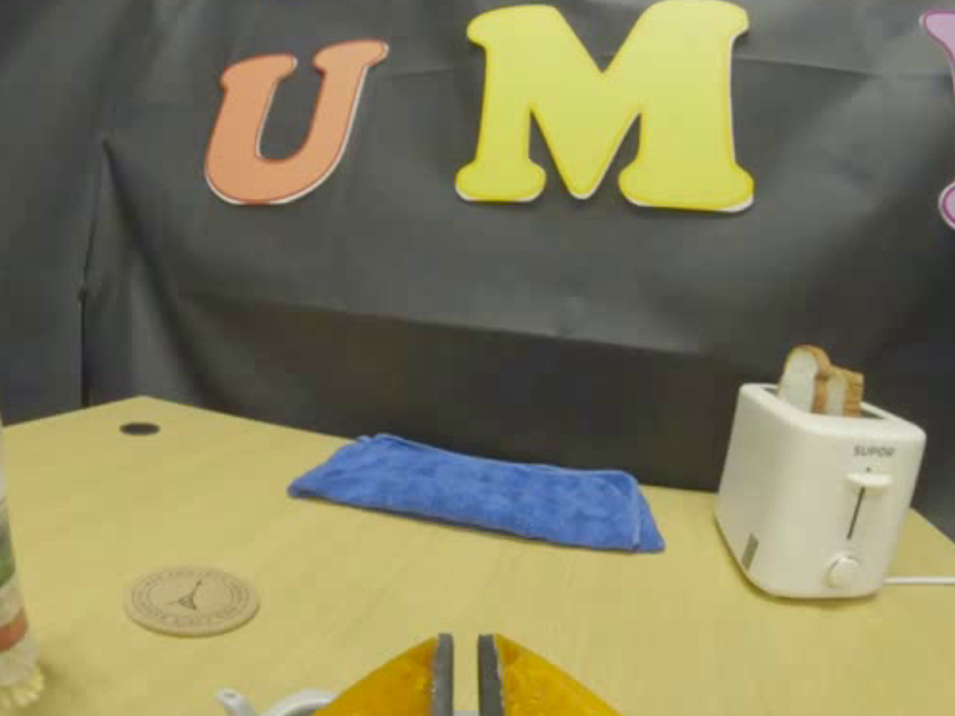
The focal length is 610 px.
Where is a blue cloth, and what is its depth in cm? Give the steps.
Pixel: (387, 475)
Edge pixels: (320, 465), (651, 517)
Apparent size = √((651 - 320)² + (517 - 465)²) = 335 px
Real size ≈ 35.2 cm
Depth = focal length · real size / apparent size = 610 · 35.2 / 335 = 64.1 cm
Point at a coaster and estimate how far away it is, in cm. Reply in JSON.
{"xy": [184, 600], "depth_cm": 36.2}
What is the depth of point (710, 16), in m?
0.57
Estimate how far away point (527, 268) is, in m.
0.71
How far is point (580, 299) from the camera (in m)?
0.69
